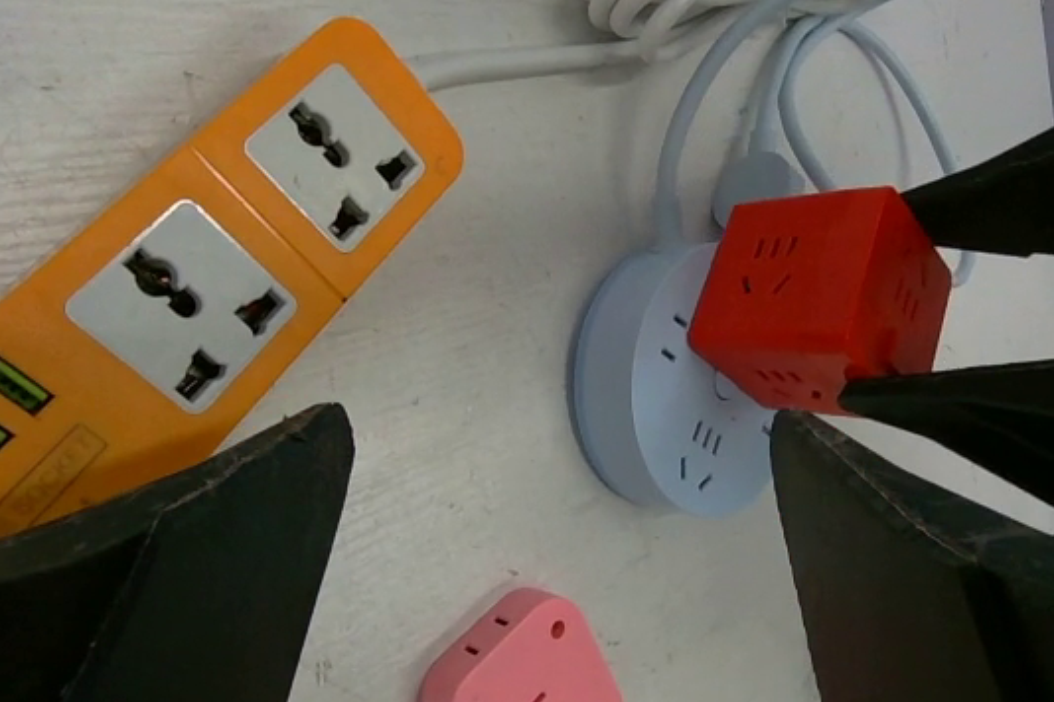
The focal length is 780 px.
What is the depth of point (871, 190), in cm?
24.2
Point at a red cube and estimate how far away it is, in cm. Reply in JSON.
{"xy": [826, 292], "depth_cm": 23.7}
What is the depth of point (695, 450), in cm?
27.0
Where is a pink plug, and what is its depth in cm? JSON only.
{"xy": [524, 701], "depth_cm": 23.6}
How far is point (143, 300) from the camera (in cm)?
15.7
